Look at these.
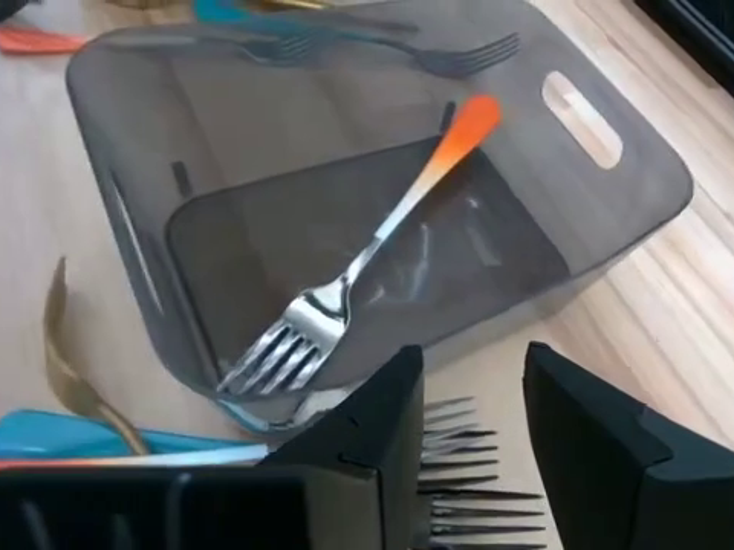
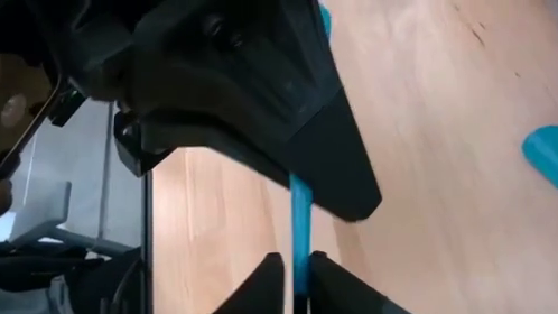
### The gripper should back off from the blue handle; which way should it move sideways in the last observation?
left

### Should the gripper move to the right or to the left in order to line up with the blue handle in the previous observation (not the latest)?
left

